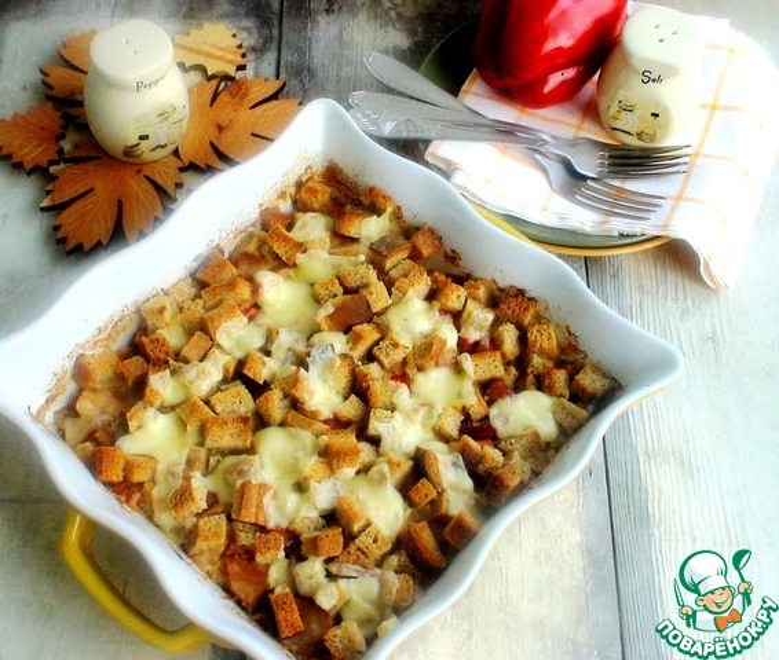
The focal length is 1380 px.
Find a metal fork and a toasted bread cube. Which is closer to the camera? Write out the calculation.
Metal fork: pixel (515, 134), depth ≈ 74.3 cm
Toasted bread cube: pixel (347, 312), depth ≈ 64.5 cm
Compare the depths: 64.5 < 74.3
Answer: toasted bread cube
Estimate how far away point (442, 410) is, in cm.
63.3
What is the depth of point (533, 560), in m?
0.655
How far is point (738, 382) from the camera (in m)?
0.710
